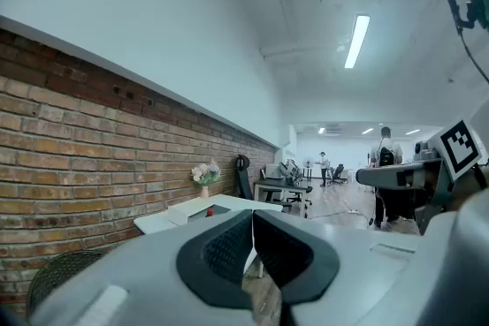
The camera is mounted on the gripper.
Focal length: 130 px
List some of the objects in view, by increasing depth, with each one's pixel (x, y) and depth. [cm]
1. white box: [184, 213]; 56.3 cm
2. white flower bouquet: [203, 174]; 92.5 cm
3. gray desk: [268, 184]; 193.1 cm
4. white box: [271, 170]; 243.4 cm
5. black office chair: [336, 178]; 526.7 cm

